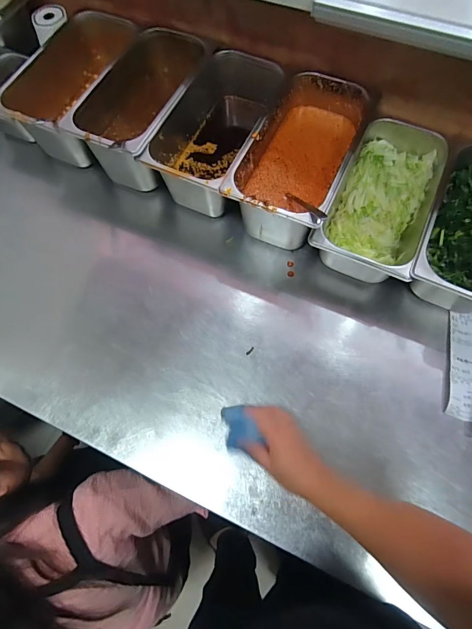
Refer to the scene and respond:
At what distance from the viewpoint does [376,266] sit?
0.576 meters

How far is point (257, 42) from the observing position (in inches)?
25.38

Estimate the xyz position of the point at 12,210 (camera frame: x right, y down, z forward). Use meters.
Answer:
(-0.500, -0.232, 0.794)

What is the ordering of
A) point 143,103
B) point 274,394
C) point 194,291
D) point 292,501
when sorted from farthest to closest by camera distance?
1. point 143,103
2. point 194,291
3. point 274,394
4. point 292,501

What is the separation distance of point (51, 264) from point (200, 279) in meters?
0.341

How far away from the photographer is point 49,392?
0.605 m

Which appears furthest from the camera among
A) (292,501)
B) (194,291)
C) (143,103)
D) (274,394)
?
(143,103)

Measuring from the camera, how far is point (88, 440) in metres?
0.571

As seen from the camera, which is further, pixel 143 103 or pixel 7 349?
pixel 143 103

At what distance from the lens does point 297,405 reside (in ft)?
1.940

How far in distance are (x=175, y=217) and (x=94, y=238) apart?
20.0 centimetres

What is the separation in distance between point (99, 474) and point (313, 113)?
2.680ft

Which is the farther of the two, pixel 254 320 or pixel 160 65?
pixel 160 65

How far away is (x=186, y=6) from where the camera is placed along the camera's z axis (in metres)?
0.643

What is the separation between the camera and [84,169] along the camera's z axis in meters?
0.786

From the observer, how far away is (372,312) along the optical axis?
0.643 metres

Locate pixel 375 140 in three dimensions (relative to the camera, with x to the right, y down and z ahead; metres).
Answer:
(0.269, -0.335, 0.687)

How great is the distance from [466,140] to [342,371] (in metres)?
0.472

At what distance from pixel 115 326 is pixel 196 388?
0.653 ft

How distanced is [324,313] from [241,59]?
503mm

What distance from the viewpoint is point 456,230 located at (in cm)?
66.4

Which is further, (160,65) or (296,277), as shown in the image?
(160,65)

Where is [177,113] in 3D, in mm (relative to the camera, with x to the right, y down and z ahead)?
(-106, -364, 645)
